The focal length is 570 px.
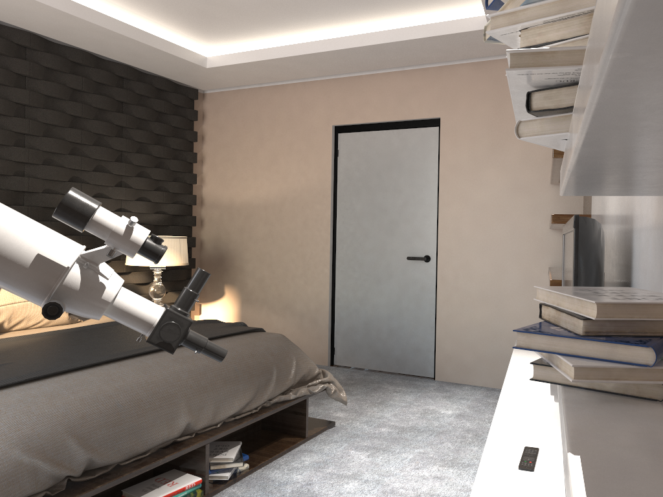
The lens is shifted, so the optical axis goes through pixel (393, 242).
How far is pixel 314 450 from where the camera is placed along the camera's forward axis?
9.86 feet

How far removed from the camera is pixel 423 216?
183 inches

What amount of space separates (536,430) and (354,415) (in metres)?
1.63

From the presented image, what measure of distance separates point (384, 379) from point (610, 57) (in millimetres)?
4427

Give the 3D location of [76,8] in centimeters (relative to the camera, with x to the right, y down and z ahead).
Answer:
(-202, -150, 363)

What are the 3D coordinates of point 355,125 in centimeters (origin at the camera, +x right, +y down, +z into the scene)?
(-33, -101, 489)

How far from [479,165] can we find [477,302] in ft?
3.47

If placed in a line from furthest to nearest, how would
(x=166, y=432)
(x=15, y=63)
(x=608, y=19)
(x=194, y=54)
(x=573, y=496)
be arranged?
(x=194, y=54), (x=15, y=63), (x=166, y=432), (x=573, y=496), (x=608, y=19)

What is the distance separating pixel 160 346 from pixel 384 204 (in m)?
4.00

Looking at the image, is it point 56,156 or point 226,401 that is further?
point 56,156

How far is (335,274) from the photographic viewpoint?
4989mm

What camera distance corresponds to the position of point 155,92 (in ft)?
16.2

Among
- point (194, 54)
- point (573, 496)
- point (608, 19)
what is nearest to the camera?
point (608, 19)

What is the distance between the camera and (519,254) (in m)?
4.25

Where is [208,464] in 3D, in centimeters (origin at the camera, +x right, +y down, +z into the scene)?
(-79, 94, 242)

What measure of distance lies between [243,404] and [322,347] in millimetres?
2330

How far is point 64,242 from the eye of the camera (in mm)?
771

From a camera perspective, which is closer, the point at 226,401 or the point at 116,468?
the point at 116,468

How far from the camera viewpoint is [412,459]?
9.52 feet

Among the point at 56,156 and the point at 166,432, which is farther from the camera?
the point at 56,156

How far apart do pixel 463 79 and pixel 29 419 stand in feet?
11.9

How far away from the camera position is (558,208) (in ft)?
13.5

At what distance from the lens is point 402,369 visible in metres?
4.72
